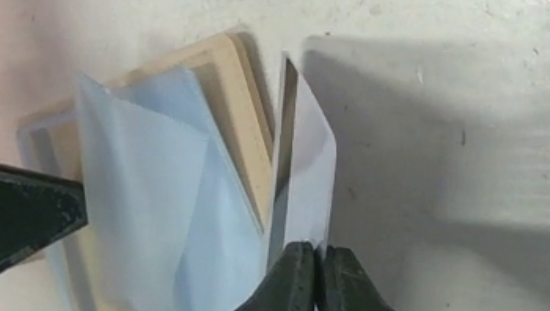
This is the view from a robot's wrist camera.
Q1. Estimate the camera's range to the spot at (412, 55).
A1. ~0.151 m

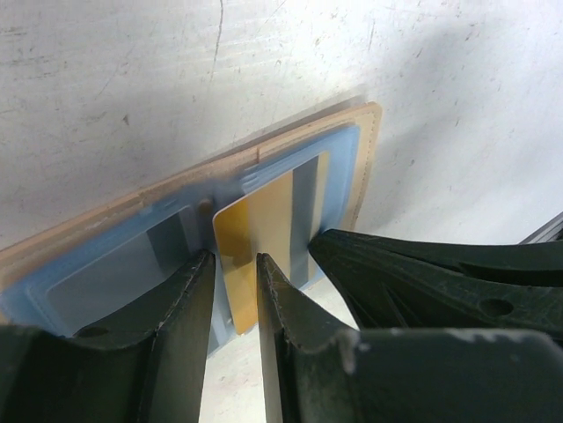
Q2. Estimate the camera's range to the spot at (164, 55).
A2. ~0.102 m

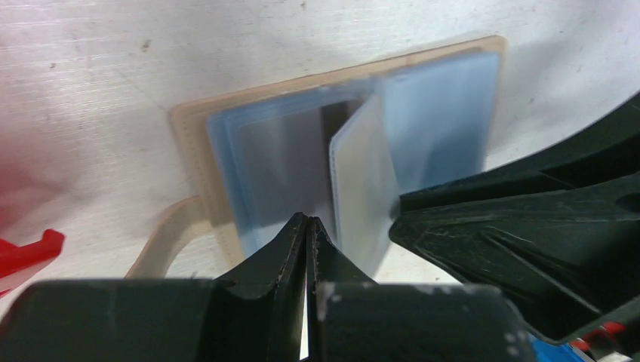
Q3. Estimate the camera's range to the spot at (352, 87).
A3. ~0.141 m

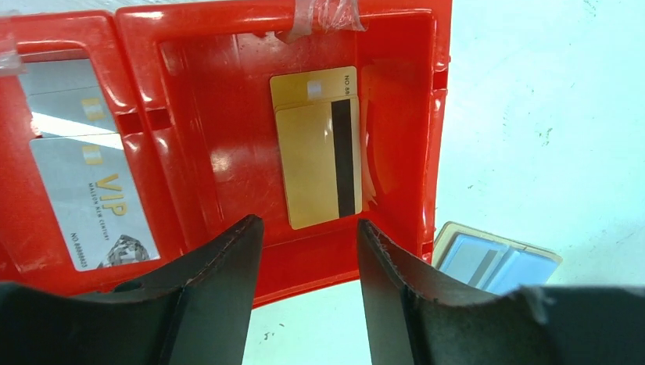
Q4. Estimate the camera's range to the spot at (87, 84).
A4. ~0.170 m

